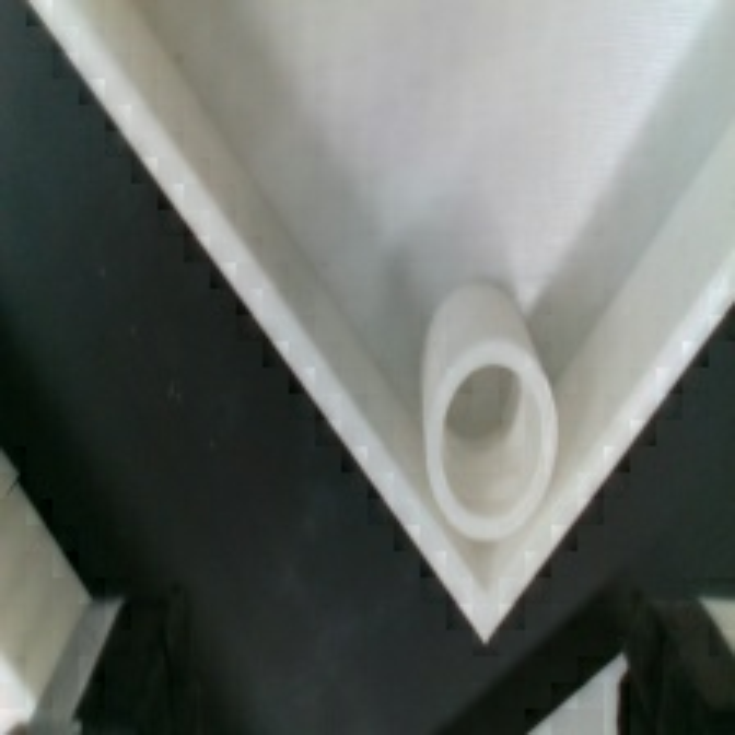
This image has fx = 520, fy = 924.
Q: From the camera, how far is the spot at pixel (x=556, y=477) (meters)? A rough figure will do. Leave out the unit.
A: 0.13
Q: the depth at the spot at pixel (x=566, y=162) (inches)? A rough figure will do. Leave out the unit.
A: 5
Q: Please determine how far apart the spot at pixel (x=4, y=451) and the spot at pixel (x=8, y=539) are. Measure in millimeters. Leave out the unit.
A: 16
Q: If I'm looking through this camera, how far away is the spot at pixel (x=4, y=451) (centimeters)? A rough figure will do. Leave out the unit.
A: 16
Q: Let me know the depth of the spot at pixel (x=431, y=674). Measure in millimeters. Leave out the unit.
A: 181
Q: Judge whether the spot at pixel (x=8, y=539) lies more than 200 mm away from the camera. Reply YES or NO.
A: NO
